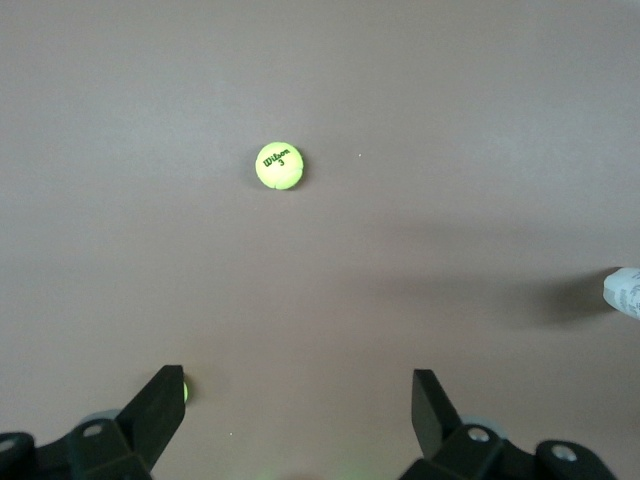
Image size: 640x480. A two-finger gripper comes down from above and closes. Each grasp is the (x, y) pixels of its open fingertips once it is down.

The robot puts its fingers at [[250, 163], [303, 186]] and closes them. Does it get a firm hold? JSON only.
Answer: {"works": true}

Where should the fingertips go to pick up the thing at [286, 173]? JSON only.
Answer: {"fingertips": [[275, 195], [285, 136]]}

